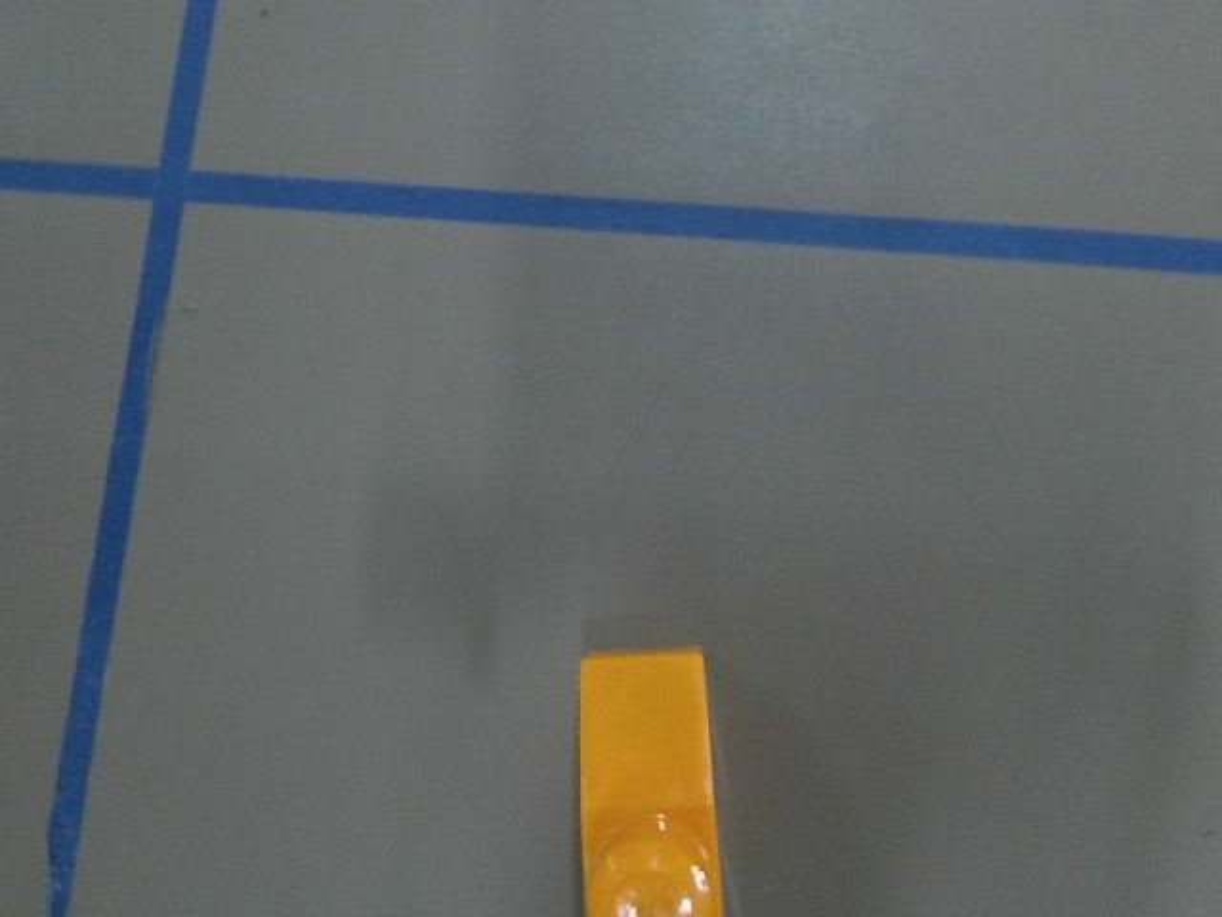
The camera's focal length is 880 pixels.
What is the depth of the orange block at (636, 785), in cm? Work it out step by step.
Physical size ≈ 3.0 cm
Edges: (581, 788), (713, 782)
Apparent size = √((713 - 581)² + (788 - 782)²) = 132 px
Depth = focal length · physical size / apparent size = 880 · 3.0 / 132 = 20.0 cm
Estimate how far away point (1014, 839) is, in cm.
23.0
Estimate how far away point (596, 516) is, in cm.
24.6
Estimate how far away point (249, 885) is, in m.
0.242
